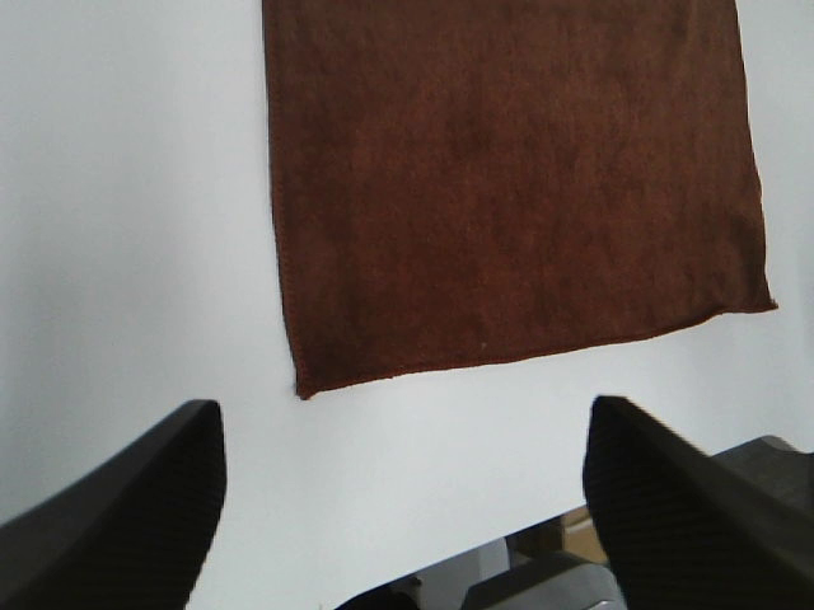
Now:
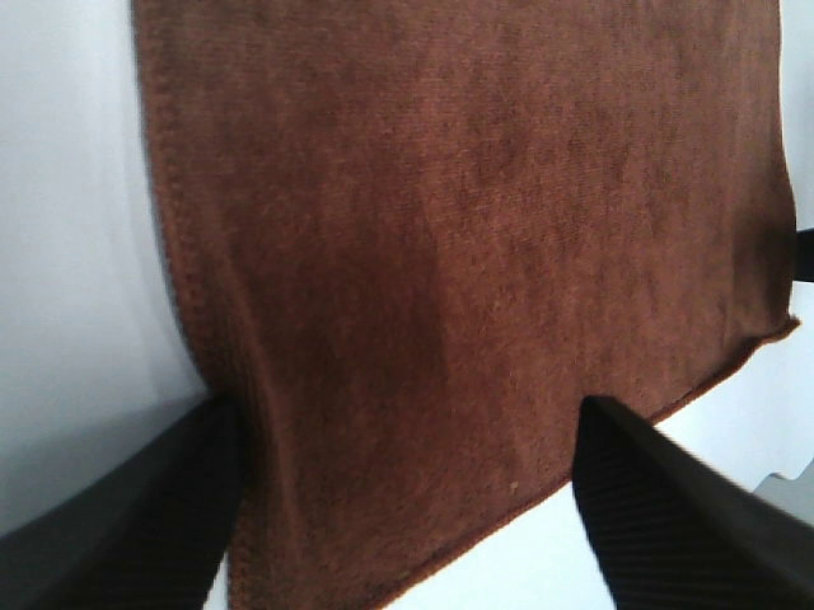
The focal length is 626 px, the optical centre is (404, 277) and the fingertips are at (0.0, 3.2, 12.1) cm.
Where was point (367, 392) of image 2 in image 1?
[379, 259]
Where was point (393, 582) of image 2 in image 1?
[393, 367]
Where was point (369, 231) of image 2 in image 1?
[381, 175]
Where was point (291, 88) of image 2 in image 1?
[338, 101]
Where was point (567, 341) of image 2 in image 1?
[528, 265]
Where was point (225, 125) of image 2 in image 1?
[305, 117]
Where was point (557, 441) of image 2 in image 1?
[520, 329]
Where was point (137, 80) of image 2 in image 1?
[267, 96]
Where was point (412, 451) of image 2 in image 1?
[408, 300]
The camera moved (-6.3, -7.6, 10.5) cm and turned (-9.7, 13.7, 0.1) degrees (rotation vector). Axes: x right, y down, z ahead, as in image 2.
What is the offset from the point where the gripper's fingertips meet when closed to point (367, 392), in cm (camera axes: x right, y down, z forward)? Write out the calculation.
Same point in image 1: (379, 259)
Lens distortion: small
Without the rotation = (379, 259) rotated by (9.7, -13.7, -0.1) degrees = (222, 148)
Parallax in y = 148 − 392 = -244 px
Pixels from centre = 148 − 277 = -129 px
Depth = (focal length × move down − pixels from centre × move ahead) ÷ parallax = (626 × (-7.6) − (-129) × 10.5) ÷ (-244) = (-4757.6 − (-1354.5)) ÷ (-244) = -3403.1 ÷ (-244) = 13.9 cm
Right of the camera = (x − centre x) × depth ÷ focal length = (367 − 404) × 13.9 ÷ 626 = -0.8 cm
Down from the camera = (y − centre y) × depth ÷ focal length = (392 − 277) × 13.9 ÷ 626 = 2.6 cm
From the fingertips = (right, down, depth) − fingertips = (-0.8, 2.6, 13.9) − (0.0, 3.2, 12.1) = (-0.8, -0.6, 1.8) cm
Between the fingers? no
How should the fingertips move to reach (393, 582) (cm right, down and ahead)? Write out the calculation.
Same point in image 1: (393, 367)
Lens distortion: small
Without the rotation = (393, 367) rotated by (9.7, -13.7, -0.1) degrees = (240, 261)
Parallax in y = 261 − 582 = -321 px
Pixels from centre = 261 − 277 = -16 px
Depth = (focal length × move down − pixels from centre × move ahead) ÷ parallax = (626 × (-7.6) − (-16) × 10.5) ÷ (-321) = (-4757.6 − (-168)) ÷ (-321) = -4589.6 ÷ (-321) = 14.3 cm
Right of the camera = (x − centre x) × depth ÷ focal length = (393 − 404) × 14.3 ÷ 626 = -0.3 cm
Down from the camera = (y − centre y) × depth ÷ focal length = (582 − 277) × 14.3 ÷ 626 = 7.0 cm
From the fingertips = (right, down, depth) − fingertips = (-0.3, 7.0, 14.3) − (0.0, 3.2, 12.1) = (-0.3, 3.8, 2.2) cm
Between the fingers? no
